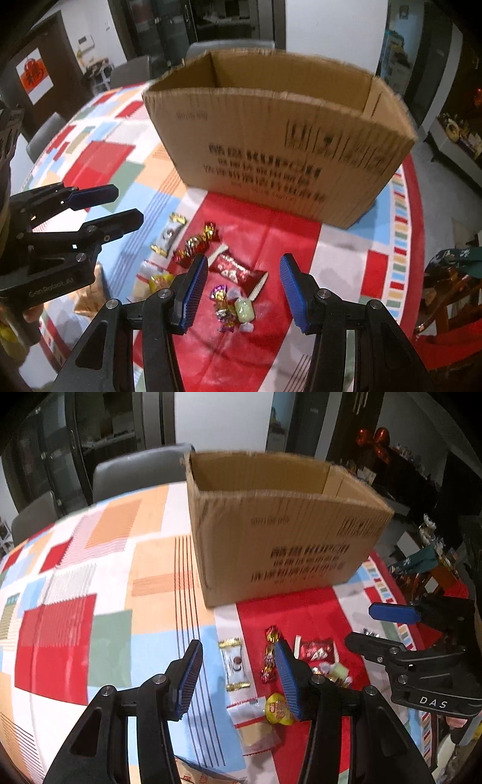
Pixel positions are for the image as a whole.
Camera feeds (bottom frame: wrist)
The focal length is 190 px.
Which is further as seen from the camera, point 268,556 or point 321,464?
point 321,464

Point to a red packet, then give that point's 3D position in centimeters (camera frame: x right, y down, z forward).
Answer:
(315,647), at (9.1, 6.0, 19.9)

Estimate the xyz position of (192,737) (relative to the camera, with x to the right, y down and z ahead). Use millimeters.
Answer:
(-50, 150, 152)

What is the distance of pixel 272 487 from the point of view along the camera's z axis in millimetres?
251

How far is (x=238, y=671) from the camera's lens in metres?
0.191

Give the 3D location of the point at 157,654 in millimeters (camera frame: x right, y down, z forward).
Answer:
(-98, 69, 200)

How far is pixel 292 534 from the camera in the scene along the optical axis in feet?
0.507

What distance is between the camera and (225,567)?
0.173 m

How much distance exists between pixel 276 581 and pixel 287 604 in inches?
1.99

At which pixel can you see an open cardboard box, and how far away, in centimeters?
(279, 527), 14.4 centimeters

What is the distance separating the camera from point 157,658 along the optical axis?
0.645 feet

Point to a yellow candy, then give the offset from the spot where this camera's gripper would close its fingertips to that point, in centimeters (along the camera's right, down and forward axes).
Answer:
(276, 712), offset (3.8, 8.0, 2.7)

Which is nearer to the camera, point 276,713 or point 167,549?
point 276,713

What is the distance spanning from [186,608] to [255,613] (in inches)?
3.56

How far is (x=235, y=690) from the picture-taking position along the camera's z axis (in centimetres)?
18.6

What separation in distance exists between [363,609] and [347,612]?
0.123 feet

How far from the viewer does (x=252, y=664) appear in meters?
0.204

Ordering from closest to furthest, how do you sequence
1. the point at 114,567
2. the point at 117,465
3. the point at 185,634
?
1. the point at 185,634
2. the point at 114,567
3. the point at 117,465

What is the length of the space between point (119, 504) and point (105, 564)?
9.53 inches

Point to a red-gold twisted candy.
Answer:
(271, 654)

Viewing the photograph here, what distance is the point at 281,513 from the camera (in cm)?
13.2

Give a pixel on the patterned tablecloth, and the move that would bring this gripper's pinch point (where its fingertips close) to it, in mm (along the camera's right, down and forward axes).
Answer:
(90, 588), offset (-249, -49, 109)
